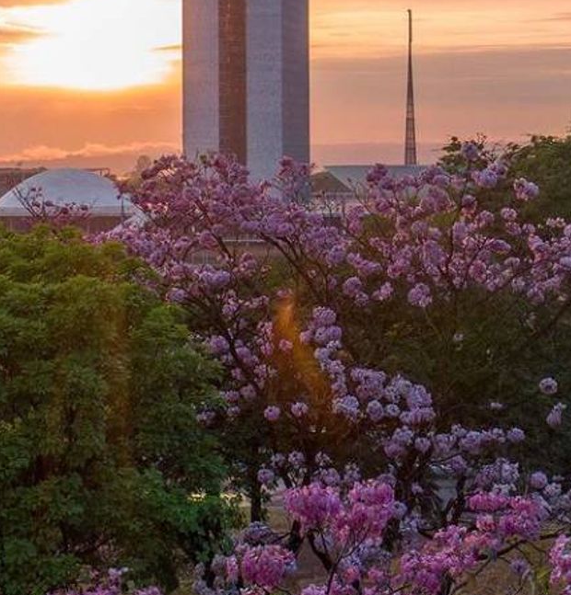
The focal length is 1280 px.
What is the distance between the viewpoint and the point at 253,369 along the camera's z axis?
19.4m

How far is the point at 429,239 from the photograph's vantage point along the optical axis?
19.4 metres

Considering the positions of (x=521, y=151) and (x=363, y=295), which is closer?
(x=363, y=295)

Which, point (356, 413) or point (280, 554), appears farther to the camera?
point (356, 413)

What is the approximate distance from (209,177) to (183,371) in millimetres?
5851

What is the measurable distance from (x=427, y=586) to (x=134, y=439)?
685 centimetres

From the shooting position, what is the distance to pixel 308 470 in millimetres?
18644

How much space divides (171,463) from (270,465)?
3409mm

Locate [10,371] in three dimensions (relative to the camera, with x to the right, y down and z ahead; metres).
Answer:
(-3.24, 0.87, 15.02)

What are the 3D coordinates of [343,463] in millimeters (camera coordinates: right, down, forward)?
(840, 2442, 18977)

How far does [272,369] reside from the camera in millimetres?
19106

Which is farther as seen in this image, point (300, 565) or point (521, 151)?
point (521, 151)

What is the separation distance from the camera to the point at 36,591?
14.2 meters

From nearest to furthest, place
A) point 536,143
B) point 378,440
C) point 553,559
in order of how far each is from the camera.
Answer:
point 553,559 < point 378,440 < point 536,143

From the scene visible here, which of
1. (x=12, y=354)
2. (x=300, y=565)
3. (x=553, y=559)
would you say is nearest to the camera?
(x=553, y=559)

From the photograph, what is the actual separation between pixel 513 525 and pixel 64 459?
6.63 m

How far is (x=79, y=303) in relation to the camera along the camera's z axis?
48.7 ft

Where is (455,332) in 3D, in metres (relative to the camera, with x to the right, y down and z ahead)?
(2.49, 0.51, 18.98)

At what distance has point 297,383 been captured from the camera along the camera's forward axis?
1896cm

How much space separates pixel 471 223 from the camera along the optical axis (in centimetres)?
1993

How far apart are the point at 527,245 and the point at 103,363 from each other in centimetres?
1050

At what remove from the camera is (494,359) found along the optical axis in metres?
18.9

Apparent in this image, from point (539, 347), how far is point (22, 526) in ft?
28.7
